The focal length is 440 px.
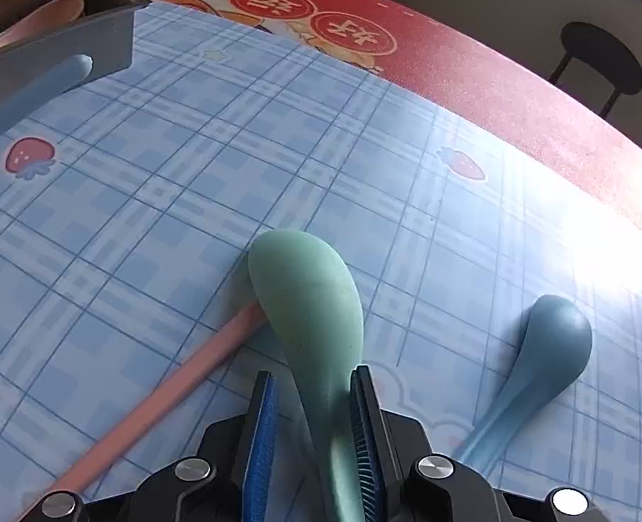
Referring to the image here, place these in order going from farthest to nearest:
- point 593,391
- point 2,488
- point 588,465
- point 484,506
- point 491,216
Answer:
point 491,216 → point 593,391 → point 588,465 → point 2,488 → point 484,506

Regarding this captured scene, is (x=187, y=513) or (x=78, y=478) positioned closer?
(x=187, y=513)

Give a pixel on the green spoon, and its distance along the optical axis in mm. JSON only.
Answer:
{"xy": [318, 351], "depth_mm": 125}

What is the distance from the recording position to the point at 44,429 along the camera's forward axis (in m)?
0.10

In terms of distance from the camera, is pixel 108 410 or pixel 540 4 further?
pixel 540 4

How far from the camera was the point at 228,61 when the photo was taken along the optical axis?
9.46 inches

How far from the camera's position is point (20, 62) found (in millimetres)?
151

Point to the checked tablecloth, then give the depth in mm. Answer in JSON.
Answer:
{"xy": [106, 209], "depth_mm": 154}

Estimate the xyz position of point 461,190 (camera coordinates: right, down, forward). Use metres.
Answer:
(0.074, -0.038, 0.222)

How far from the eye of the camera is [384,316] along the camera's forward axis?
0.16 meters

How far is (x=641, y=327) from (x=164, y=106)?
29.0 centimetres

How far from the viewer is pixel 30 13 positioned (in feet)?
0.65

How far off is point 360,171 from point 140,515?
0.18 metres

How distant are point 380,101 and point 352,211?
104 mm

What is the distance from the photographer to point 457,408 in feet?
0.47

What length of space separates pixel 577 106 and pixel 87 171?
0.46 m

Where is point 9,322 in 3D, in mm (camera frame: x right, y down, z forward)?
(-102, 19, 116)

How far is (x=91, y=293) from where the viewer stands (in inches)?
5.20

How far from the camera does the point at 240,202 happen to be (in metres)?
0.17
